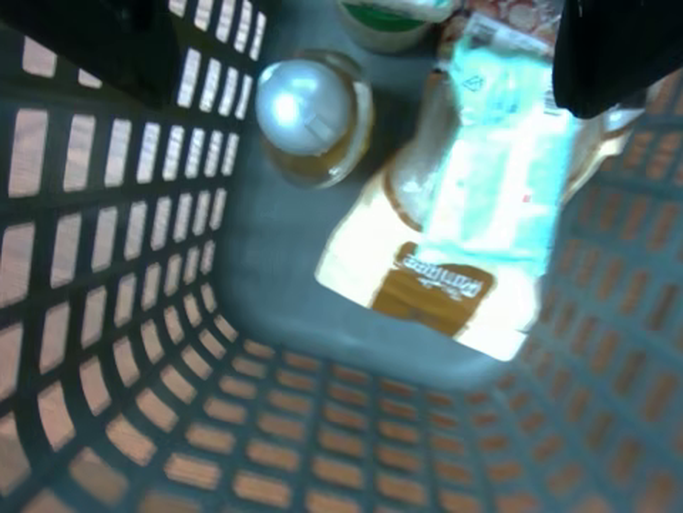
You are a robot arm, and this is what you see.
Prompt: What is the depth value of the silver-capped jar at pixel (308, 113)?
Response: about 15.3 cm

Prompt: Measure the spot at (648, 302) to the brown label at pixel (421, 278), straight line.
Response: about 13.1 cm

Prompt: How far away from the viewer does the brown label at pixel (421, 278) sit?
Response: about 30.2 cm

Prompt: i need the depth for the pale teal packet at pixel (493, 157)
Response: about 25.4 cm

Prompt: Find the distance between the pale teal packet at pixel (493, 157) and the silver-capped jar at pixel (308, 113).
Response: about 14.0 cm

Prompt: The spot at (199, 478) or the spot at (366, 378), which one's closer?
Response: the spot at (199, 478)

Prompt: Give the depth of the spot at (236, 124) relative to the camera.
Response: about 29.2 cm

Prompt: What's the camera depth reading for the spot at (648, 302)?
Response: about 20.9 cm

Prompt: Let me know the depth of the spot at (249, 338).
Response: about 33.0 cm

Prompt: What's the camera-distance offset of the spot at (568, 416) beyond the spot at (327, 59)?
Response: about 7.9 cm

